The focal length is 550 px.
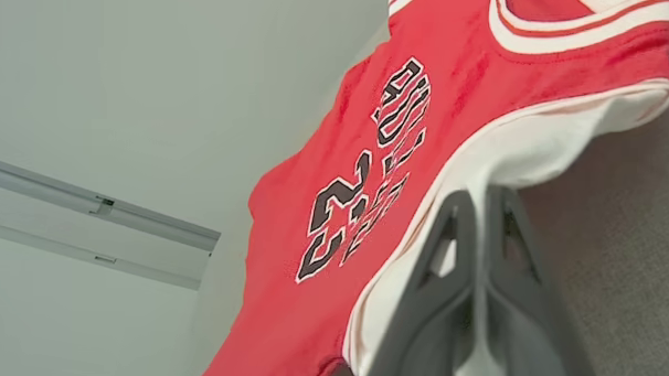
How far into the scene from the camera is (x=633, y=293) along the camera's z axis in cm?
18.1

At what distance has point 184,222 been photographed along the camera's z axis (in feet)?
4.337

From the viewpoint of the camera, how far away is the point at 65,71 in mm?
1013

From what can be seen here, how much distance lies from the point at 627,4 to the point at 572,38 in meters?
0.027

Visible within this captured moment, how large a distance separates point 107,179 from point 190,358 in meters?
0.655

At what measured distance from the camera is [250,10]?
89.6cm

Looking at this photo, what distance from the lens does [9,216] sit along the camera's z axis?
1182mm

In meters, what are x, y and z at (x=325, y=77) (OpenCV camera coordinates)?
(-0.014, -0.195, 0.980)

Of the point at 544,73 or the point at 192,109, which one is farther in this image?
the point at 192,109

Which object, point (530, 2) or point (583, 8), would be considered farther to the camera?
point (530, 2)

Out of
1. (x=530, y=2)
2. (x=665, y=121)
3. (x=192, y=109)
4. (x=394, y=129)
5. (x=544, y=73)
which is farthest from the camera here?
(x=192, y=109)

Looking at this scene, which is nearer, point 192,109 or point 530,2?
point 530,2

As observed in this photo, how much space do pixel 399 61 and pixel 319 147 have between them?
12.4cm

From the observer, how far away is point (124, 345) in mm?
1199

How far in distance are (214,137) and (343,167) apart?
0.735 m

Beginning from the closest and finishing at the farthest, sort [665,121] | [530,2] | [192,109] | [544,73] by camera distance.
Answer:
1. [665,121]
2. [544,73]
3. [530,2]
4. [192,109]

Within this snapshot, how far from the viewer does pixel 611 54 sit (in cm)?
19.7

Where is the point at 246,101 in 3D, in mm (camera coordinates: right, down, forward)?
(-153, -157, 1040)

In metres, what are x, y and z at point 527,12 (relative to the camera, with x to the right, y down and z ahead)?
(0.100, -0.092, 0.267)

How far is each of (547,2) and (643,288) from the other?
0.158m

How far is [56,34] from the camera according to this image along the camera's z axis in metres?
0.959

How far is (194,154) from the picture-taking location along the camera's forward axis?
1154 mm

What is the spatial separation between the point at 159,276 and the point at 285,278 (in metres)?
0.898
